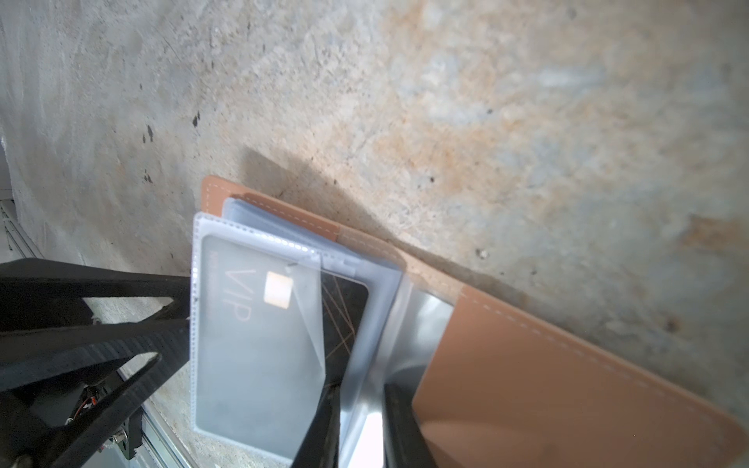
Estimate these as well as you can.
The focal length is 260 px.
Which way is the tan card holder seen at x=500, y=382 from the gripper, left or right?
Options: right | left
right
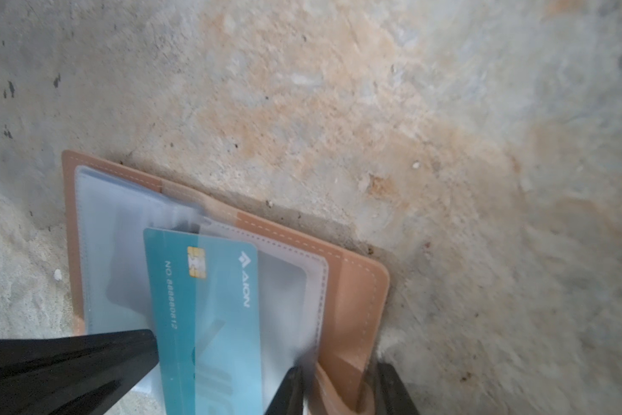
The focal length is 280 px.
Which way is the teal credit card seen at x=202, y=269 from the gripper, left or right?
Options: right | left
left
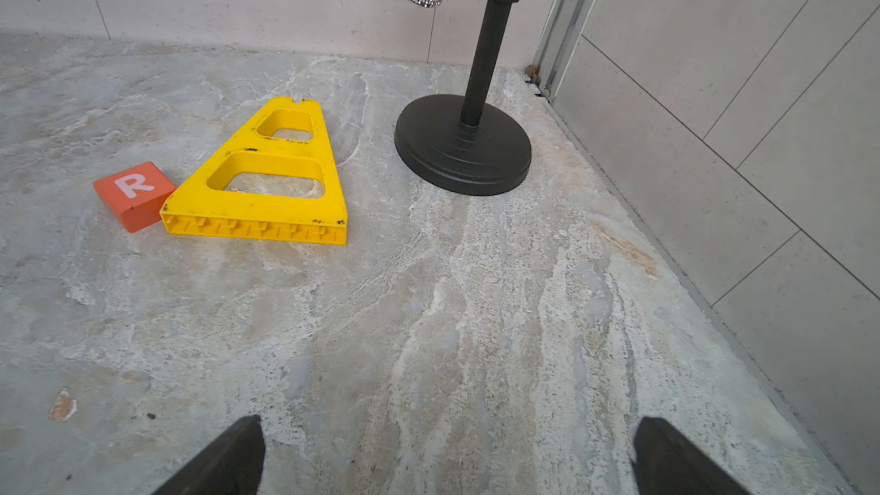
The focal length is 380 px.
Which way is the orange block from the gripper, left or right?
Options: right | left
left
